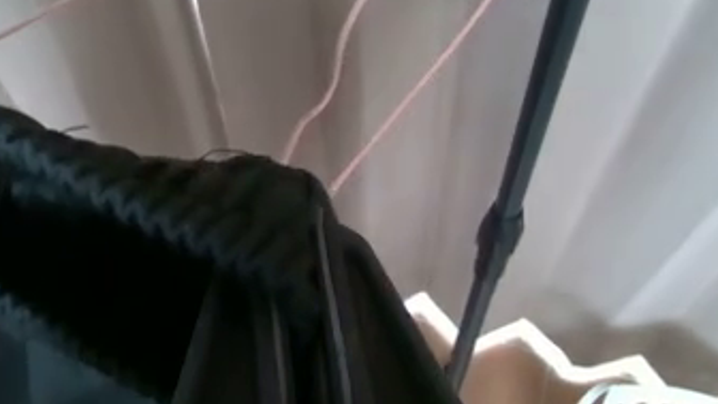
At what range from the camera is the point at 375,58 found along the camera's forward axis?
83.4 centimetres

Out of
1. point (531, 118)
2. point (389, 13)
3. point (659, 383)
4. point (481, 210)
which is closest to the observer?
point (531, 118)

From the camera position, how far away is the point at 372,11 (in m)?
0.778

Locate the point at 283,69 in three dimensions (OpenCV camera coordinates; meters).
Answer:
(-0.100, -0.170, 0.911)

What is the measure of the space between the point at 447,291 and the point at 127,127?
0.652m

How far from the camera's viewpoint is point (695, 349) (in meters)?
1.215

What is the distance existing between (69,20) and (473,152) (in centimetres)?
57.5

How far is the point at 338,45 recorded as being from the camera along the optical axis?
32.96 inches

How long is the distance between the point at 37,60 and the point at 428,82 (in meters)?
0.587

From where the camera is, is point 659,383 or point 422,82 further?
point 659,383

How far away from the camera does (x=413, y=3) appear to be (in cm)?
78.2

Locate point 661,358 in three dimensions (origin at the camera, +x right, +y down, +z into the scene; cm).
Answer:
(51.0, 27.0, 126.5)

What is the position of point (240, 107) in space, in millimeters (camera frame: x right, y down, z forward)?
(-165, -129, 959)

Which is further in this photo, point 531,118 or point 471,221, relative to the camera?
point 471,221

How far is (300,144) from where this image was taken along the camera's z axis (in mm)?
1029

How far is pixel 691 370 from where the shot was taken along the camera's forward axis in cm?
128.0

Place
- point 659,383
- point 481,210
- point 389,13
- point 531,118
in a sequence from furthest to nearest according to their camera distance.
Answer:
point 659,383 > point 481,210 > point 389,13 > point 531,118

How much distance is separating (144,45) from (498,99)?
471 millimetres

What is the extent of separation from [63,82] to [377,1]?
533mm

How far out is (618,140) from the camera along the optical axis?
0.887 m

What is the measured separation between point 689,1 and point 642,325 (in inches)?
24.22

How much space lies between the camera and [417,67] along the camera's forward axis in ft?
2.845

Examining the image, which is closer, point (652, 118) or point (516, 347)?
point (652, 118)
